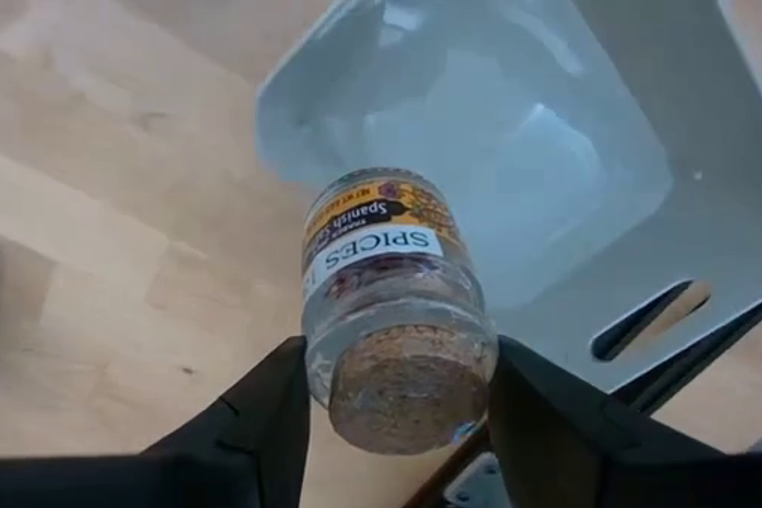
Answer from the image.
Before I do anything, I need to know how wide the small round spice jar located at 402,339 is. (in centimeters)

around 3.5 centimeters

Camera distance of the small round spice jar located at 402,339? (in centimeters)

around 8.3 centimeters

Figure out the length of the small round spice jar located at 402,339. (in centimeters)

around 6.4 centimeters

